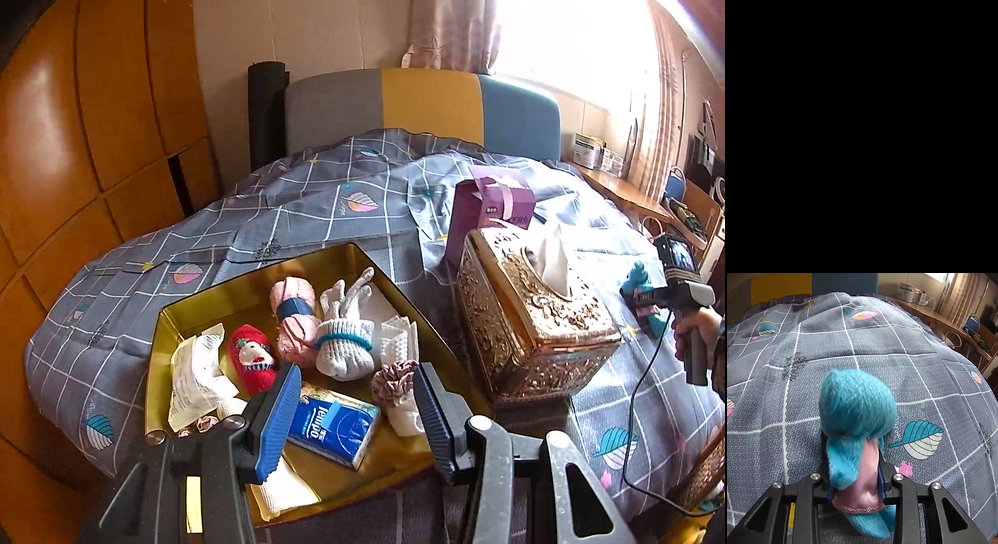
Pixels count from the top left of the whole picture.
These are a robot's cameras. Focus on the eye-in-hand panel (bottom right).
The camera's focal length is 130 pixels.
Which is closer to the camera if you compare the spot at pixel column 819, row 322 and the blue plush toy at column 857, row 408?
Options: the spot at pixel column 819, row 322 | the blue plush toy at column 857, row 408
the blue plush toy at column 857, row 408
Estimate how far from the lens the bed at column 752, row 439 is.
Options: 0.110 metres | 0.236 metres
0.110 metres
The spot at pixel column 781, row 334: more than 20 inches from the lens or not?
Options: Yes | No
No
